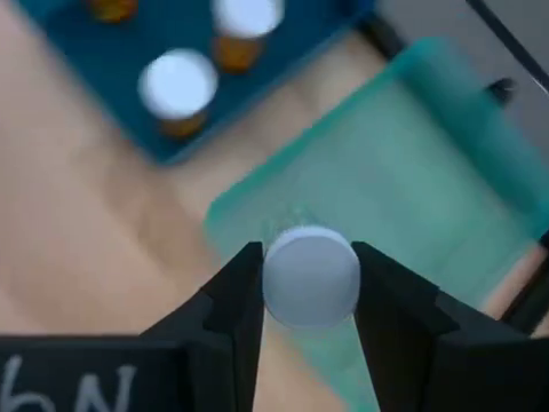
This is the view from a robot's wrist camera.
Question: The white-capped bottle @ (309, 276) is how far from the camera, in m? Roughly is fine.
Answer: 0.09 m

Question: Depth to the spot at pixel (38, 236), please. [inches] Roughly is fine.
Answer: 10 in

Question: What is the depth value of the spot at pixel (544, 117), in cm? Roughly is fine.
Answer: 44 cm

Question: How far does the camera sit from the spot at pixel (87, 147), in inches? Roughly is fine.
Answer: 11 in

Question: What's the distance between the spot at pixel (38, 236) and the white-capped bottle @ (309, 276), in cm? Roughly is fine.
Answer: 25 cm

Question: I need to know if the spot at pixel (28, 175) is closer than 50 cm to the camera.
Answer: yes

